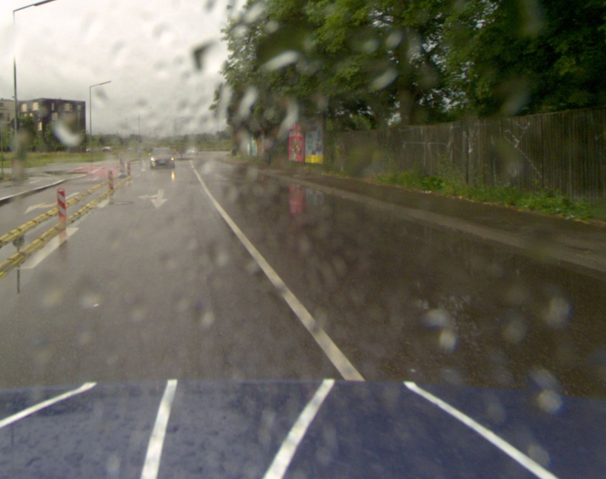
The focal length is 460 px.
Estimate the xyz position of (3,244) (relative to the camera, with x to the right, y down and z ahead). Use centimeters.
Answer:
(-498, 21, 698)

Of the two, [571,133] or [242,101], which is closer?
[571,133]

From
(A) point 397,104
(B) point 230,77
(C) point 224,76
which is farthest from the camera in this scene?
(C) point 224,76

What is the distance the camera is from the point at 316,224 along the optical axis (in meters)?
10.1

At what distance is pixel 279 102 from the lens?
24013 mm

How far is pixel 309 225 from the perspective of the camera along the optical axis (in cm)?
983

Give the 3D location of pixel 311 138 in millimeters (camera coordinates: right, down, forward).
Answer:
(398, -5643, 26786)

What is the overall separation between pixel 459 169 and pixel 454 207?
259 cm

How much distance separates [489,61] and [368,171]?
10.9m

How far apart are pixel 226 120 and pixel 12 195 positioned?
2404 cm

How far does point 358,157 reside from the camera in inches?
814

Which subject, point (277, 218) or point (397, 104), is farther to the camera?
point (397, 104)

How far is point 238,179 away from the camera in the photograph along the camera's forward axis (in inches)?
845

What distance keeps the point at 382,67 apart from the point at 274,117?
7850 mm

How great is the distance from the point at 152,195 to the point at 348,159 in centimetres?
898

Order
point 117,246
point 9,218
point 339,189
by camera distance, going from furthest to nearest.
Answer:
point 339,189 → point 9,218 → point 117,246

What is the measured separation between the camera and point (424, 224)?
10316 millimetres

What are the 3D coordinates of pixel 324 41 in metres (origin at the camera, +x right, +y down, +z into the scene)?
(0.76, -6.78, 15.95)

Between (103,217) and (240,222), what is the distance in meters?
3.41

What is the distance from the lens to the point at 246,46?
3114 cm

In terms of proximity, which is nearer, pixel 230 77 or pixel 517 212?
pixel 517 212

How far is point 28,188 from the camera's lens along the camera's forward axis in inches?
632

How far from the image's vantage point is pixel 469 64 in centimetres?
1008
